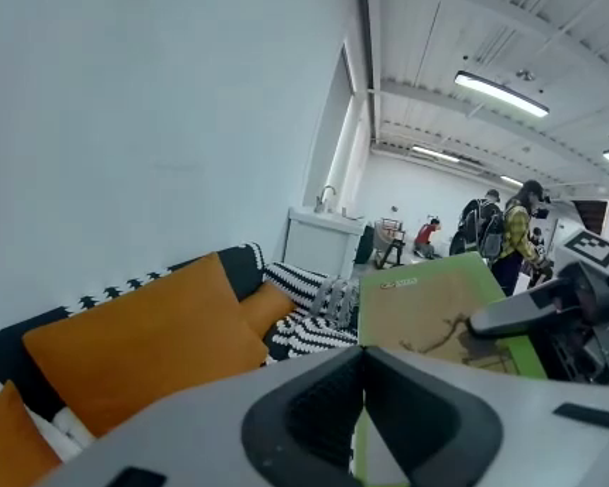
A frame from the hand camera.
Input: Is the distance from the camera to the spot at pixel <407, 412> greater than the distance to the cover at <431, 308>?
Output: no
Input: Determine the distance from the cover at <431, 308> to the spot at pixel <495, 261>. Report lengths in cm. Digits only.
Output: 172.6
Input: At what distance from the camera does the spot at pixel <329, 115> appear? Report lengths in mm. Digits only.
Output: 2173
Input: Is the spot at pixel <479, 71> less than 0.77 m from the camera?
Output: no
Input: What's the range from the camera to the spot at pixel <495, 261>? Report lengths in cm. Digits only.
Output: 126.2
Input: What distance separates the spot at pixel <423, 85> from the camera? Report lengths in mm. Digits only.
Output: 2352
